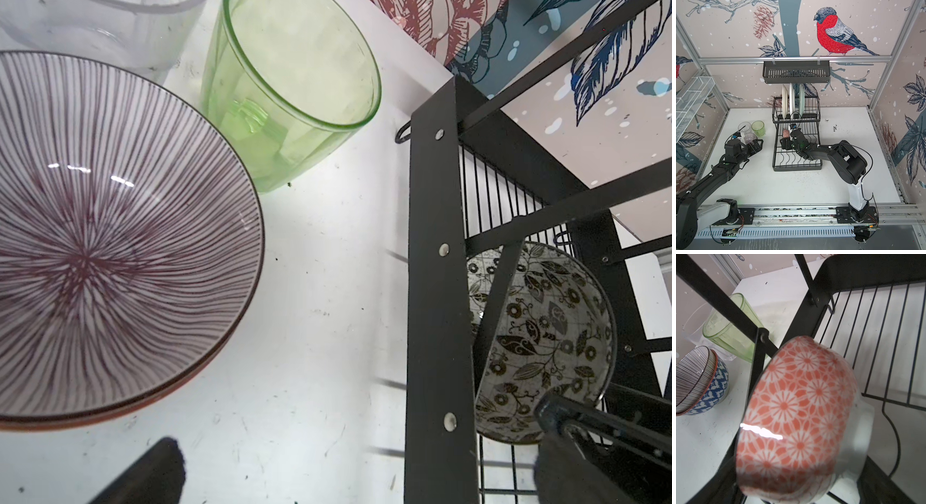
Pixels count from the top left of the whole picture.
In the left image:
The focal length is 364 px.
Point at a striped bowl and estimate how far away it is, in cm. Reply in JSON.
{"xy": [38, 242], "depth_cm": 13.7}
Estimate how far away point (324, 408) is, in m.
0.21
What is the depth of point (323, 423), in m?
0.21
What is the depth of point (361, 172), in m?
0.30
